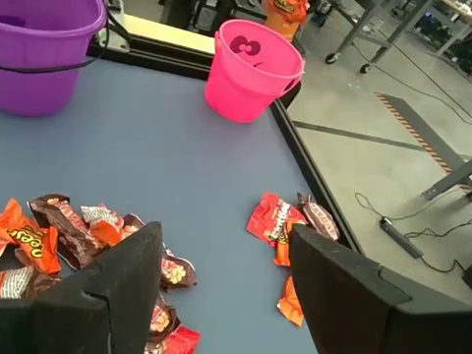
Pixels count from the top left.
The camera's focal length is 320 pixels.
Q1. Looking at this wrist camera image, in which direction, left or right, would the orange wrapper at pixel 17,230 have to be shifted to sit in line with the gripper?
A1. right

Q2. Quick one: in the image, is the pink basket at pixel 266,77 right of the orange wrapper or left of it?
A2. right

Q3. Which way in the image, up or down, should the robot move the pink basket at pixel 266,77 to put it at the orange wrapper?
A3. down

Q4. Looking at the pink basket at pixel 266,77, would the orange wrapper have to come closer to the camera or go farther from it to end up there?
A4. farther

